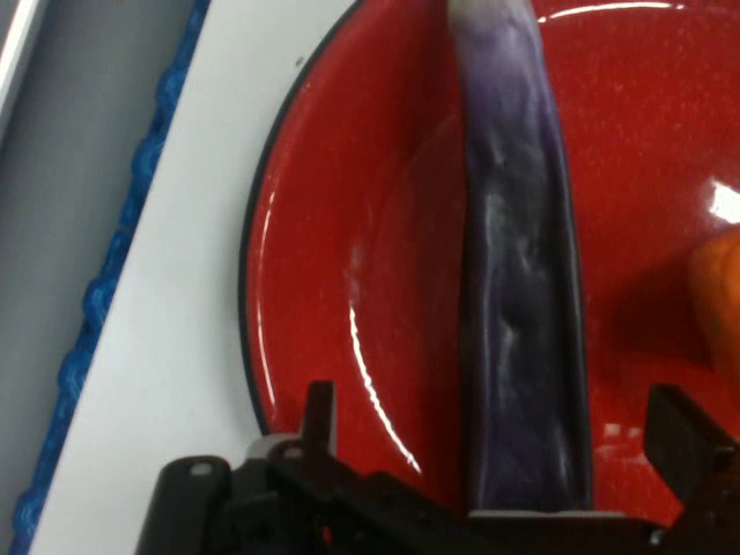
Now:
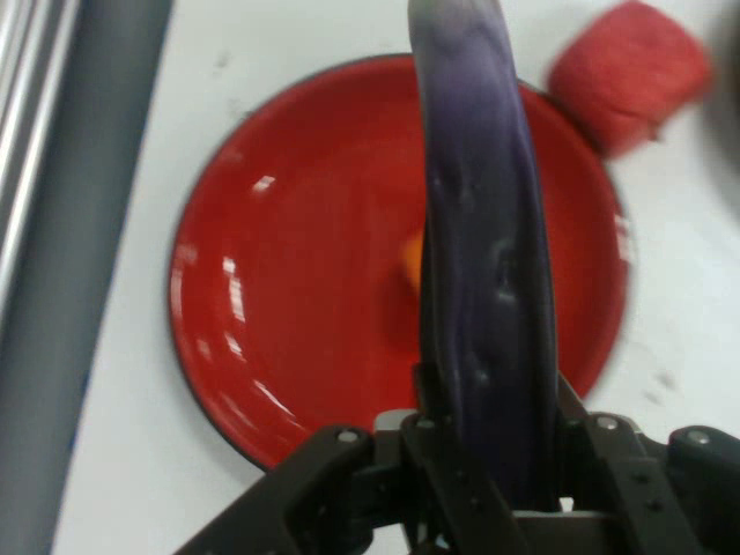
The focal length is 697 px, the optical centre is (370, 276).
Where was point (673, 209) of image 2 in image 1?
out of view
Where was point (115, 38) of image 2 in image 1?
out of view
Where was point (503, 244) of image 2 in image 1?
moved
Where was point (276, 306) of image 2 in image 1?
[407, 305]
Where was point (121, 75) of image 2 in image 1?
out of view
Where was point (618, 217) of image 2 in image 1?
out of view
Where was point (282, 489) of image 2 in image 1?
on the gripper
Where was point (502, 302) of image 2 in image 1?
moved
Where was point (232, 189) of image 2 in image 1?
[370, 91]
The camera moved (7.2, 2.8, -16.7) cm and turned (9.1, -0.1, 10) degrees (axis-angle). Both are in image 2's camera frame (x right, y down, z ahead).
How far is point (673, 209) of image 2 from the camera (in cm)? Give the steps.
Same point in image 1: out of view, so can't triangulate
Depth by eye: about 38.3 cm
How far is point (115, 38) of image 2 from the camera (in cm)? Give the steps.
Same point in image 1: out of view, so can't triangulate
Depth by eye: about 48.0 cm
